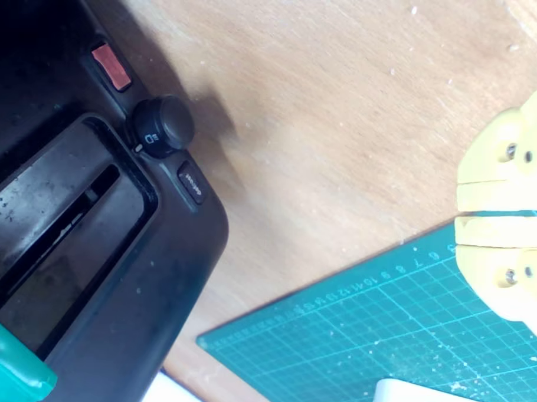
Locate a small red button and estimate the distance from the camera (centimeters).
(110, 66), 26.1 cm

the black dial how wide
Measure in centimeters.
Roughly 3.8 cm

